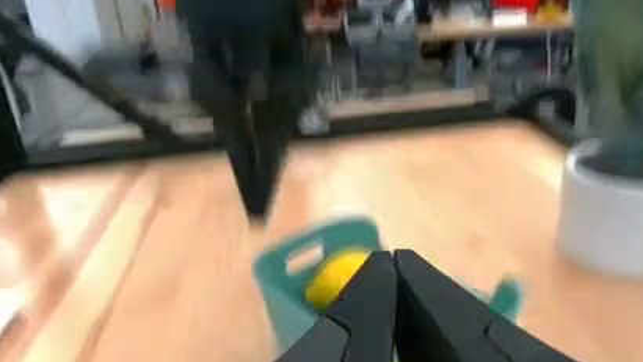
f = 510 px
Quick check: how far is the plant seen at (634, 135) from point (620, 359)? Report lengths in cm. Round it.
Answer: 16 cm.
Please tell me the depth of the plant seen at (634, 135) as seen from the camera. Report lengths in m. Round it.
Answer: 0.35 m.
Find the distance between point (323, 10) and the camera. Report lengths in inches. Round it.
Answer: 82 in.
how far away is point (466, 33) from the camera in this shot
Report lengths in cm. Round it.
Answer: 219 cm.
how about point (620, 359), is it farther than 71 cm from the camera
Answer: No.
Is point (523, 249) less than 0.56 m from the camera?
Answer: Yes.
